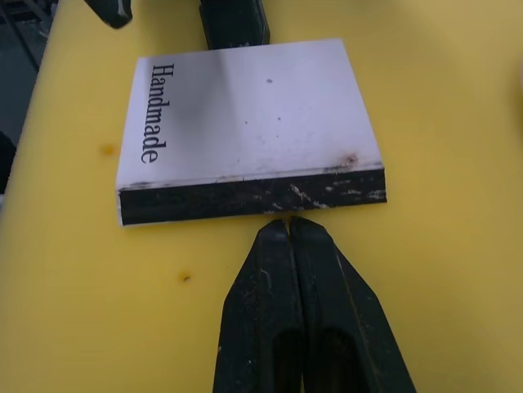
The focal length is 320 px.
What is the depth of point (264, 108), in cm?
11.0
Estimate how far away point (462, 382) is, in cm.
7.6
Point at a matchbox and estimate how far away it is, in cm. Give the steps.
Pixel: (248, 115)
Endpoints: (121, 142), (370, 120)
Span in the image = √((370 - 121)² + (142 - 120)²) = 250 px
True span ≈ 8.4 cm
Depth = focal length × true span / span in the image = 320 × 8.4 / 250 = 10.8 cm
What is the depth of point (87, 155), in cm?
11.9
